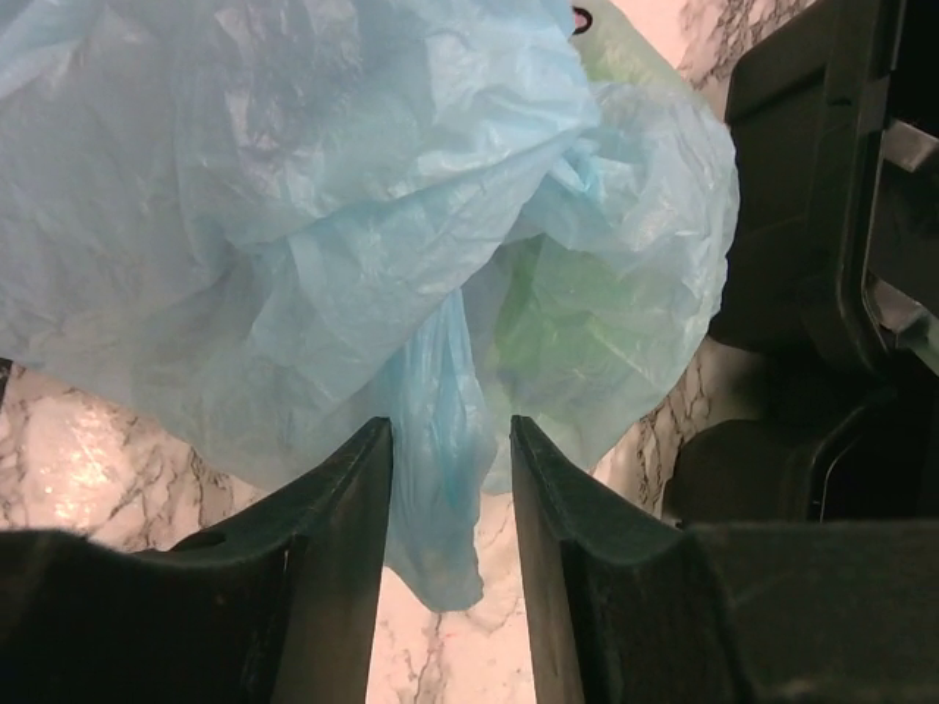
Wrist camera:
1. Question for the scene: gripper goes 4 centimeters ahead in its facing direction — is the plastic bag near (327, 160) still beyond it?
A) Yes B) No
B) No
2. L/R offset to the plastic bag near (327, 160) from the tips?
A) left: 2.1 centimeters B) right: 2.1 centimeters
A) left: 2.1 centimeters
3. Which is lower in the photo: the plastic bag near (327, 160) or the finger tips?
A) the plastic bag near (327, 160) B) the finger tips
B) the finger tips
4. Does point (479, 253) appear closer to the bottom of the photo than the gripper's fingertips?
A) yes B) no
B) no
